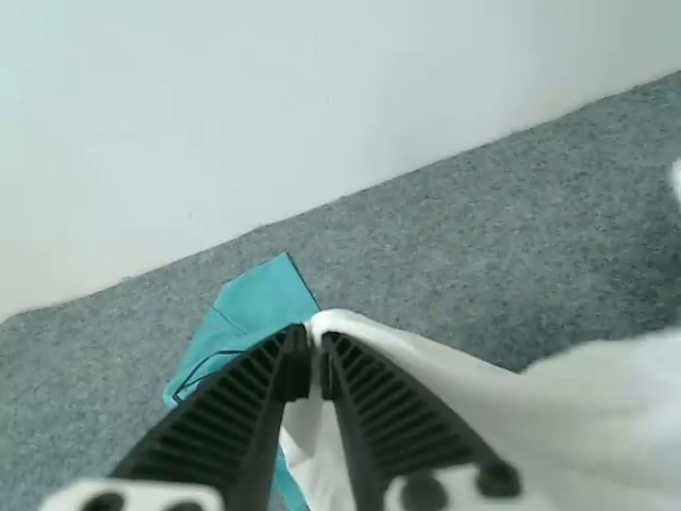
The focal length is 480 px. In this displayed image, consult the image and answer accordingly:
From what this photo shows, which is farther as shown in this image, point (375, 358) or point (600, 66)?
point (600, 66)

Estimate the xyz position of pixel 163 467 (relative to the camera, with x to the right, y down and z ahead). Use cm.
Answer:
(-2.9, 3.7, 8.3)

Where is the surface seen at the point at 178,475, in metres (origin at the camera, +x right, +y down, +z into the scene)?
(-0.026, 0.037, 0.082)

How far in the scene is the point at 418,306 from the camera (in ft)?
1.333

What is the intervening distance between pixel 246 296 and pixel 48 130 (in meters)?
0.237

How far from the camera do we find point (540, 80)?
514mm

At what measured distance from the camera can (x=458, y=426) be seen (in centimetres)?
9.0

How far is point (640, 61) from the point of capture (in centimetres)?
51.4

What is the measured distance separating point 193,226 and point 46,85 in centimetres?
19.9

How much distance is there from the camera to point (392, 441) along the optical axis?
0.291 ft

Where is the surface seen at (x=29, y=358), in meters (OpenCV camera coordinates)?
(-0.296, 0.104, 0.478)

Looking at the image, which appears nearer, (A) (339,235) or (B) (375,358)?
(B) (375,358)

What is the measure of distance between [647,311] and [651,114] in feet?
0.716

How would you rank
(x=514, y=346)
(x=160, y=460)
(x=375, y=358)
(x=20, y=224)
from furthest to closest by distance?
(x=20, y=224), (x=514, y=346), (x=375, y=358), (x=160, y=460)

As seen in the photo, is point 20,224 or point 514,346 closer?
point 514,346

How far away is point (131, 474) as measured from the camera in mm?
81

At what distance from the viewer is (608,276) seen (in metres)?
0.397

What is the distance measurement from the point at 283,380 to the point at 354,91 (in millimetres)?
421

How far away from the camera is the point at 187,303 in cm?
47.4

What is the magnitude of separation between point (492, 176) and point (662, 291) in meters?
0.169

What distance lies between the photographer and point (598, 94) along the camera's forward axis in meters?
0.523

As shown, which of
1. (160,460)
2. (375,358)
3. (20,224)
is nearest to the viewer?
(160,460)

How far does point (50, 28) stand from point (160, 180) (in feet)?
0.543
